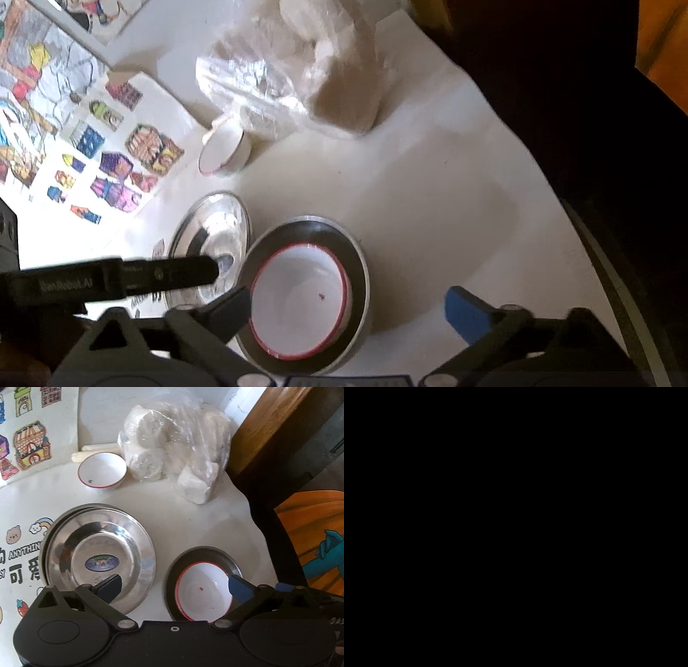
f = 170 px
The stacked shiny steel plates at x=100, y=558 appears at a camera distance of 22.1 centimeters.
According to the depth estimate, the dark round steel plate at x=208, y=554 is 22.6 centimeters from the camera.
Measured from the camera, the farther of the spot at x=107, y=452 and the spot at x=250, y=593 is the spot at x=107, y=452.
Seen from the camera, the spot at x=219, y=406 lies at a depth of 31.0 centimeters.
